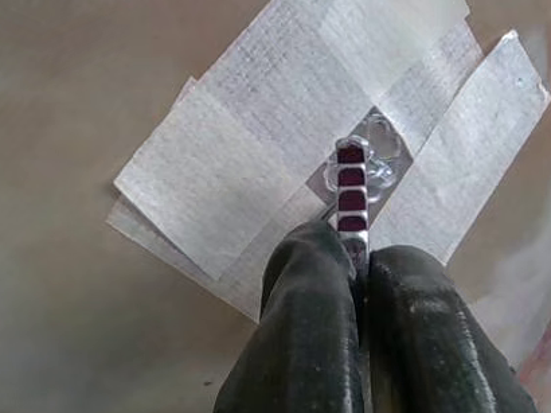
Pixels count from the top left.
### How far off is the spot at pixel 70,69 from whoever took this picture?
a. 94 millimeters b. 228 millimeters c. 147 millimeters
a. 94 millimeters

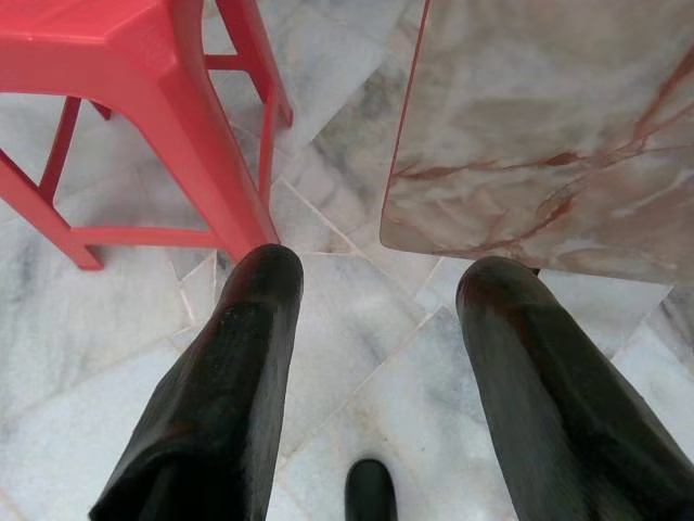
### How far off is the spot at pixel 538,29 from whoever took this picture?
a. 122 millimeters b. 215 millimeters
b. 215 millimeters

